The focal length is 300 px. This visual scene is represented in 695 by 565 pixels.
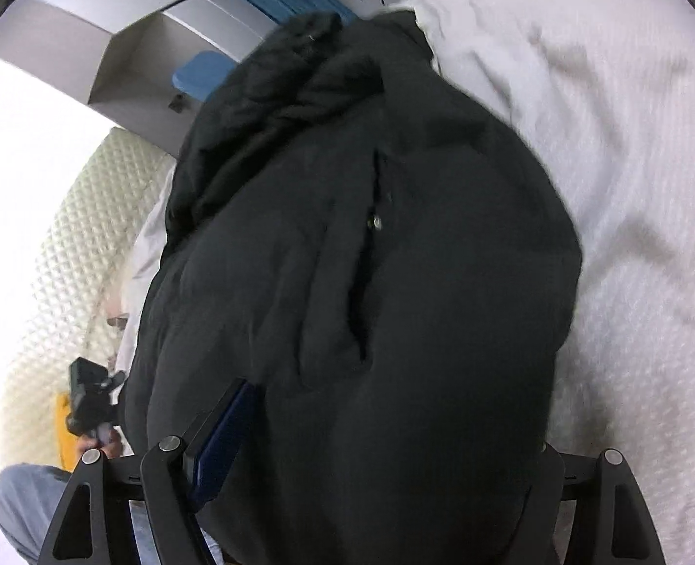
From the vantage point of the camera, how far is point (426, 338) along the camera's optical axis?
3.62 inches

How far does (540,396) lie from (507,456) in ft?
0.07

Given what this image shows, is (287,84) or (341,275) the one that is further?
(287,84)

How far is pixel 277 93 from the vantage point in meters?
0.23

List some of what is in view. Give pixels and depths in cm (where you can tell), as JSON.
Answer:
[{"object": "grey box", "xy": [122, 59]}, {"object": "zip pocket", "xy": [365, 250], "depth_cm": 13.5}]

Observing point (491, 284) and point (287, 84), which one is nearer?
point (491, 284)

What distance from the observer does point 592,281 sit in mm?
87

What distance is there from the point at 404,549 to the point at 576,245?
0.12 metres

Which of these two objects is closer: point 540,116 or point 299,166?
point 540,116

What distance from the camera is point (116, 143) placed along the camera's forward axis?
3.265 ft

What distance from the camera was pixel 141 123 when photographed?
112.7 centimetres

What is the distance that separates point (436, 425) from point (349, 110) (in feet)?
0.78

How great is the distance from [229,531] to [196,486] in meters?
0.05

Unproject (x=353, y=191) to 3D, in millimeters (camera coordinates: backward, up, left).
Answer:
(-163, 51, -3)

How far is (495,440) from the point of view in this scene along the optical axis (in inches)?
2.65

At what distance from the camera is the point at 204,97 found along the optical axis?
3.192 ft

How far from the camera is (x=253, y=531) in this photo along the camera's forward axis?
8.0 centimetres

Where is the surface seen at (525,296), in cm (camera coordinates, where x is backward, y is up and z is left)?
(-8.7, -0.4, -5.8)
